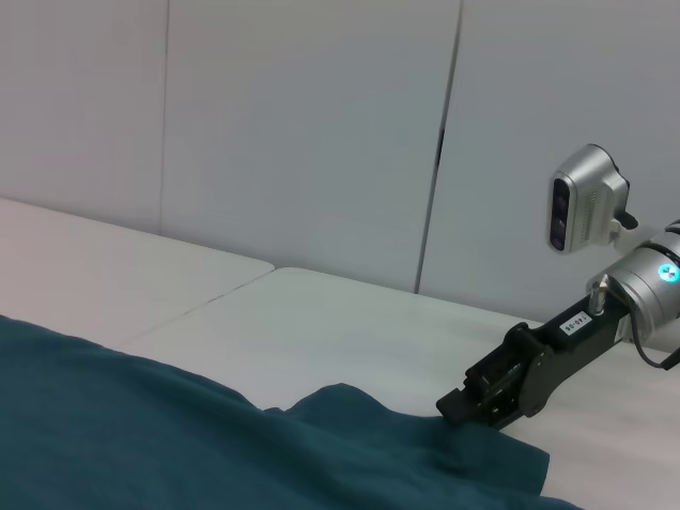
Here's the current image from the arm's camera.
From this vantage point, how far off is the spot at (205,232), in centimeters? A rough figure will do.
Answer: 91 centimeters
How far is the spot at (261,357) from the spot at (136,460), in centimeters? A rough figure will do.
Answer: 19 centimeters
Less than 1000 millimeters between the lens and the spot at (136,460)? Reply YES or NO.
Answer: YES
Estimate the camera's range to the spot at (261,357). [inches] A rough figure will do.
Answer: 23 inches
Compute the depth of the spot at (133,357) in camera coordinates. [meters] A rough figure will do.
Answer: 0.53 meters
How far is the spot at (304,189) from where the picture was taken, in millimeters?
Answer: 843 millimeters
